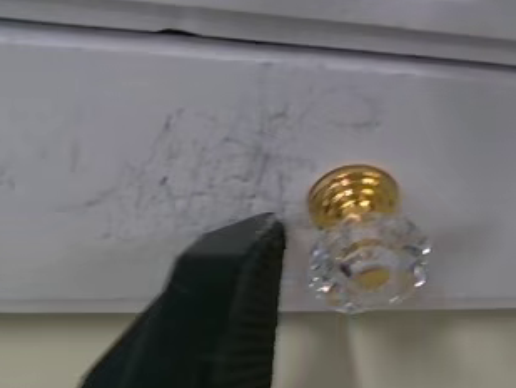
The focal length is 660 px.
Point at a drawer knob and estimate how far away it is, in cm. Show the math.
Location: (371, 253)
Edge pixels: (367, 165), (370, 307)
Size in pixels = √((370 − 367)² + (307 − 165)²) = 142 px
True size ≈ 2.0 cm
Depth = focal length × true size ÷ size in pixels = 660 × 2.0 ÷ 142 = 9.3 cm
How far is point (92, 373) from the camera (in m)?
0.06
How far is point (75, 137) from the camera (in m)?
0.09
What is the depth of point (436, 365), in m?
0.12
